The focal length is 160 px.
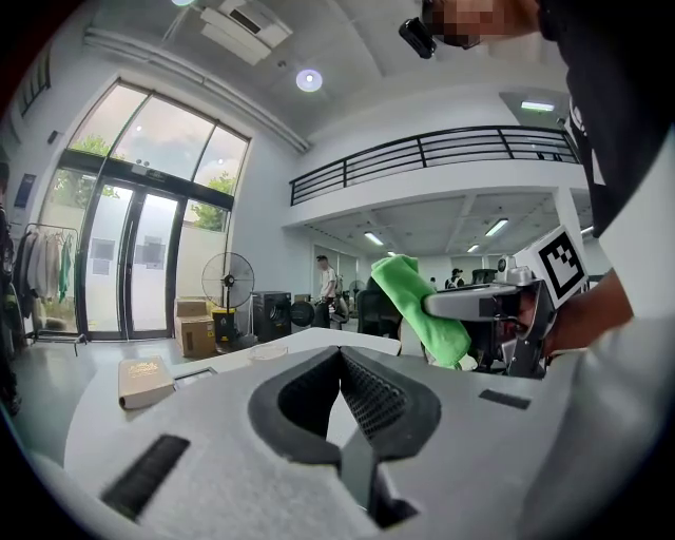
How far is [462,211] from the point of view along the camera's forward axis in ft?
8.630

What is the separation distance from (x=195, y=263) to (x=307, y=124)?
15.644 feet

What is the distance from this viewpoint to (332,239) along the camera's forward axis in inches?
220.44

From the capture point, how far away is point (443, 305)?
14.6cm

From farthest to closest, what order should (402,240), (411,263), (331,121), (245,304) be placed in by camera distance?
(402,240), (331,121), (245,304), (411,263)

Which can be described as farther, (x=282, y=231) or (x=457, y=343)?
(x=282, y=231)

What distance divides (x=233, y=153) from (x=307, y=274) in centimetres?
360.9

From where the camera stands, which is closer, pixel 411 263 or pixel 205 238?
pixel 411 263

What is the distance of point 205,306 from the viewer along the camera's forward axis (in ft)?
6.771

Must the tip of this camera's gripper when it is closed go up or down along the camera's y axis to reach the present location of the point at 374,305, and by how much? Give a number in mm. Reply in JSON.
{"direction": "down", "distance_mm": 227}

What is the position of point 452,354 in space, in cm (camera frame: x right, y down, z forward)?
(12.2, 9.1, 13.5)

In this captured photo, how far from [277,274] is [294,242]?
1.013 m

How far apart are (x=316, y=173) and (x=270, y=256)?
230.2 cm

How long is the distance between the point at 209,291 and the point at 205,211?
4.971 ft

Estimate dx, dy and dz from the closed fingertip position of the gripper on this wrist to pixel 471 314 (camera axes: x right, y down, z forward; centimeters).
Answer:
(12.3, -0.9, 1.5)

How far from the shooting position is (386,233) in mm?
4629

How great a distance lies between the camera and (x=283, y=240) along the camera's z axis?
3744 millimetres

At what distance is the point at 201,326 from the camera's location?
1699 millimetres

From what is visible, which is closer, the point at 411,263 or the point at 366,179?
the point at 411,263

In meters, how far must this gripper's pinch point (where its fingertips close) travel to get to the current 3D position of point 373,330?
1.247

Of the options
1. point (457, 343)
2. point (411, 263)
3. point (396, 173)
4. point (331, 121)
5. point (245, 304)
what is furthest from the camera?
point (331, 121)

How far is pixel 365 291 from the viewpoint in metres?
1.182

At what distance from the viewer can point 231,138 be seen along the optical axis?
2627mm

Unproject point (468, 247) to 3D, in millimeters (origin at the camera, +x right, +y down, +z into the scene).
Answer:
(4810, -790, 4852)

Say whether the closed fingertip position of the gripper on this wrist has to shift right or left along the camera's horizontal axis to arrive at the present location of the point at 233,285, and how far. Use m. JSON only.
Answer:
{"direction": "left", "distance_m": 1.618}

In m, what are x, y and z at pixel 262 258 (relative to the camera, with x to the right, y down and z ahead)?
(-1.627, -0.214, 3.246)

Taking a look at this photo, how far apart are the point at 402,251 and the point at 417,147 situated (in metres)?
4.330
